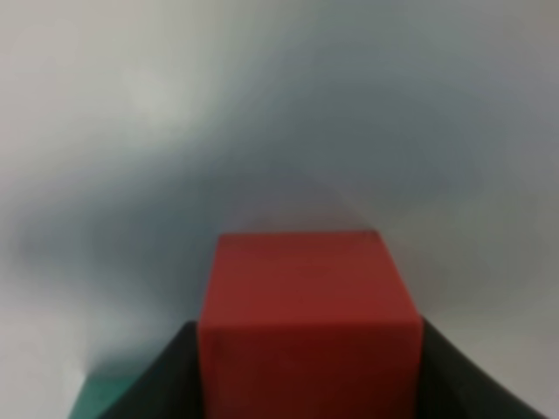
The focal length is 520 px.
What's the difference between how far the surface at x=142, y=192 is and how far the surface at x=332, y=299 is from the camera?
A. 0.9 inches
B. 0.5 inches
A.

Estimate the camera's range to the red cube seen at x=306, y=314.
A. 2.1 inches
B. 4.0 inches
B.

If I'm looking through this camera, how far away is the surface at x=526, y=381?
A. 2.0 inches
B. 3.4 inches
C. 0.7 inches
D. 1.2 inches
B.

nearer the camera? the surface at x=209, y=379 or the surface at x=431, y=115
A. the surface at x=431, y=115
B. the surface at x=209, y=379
B.

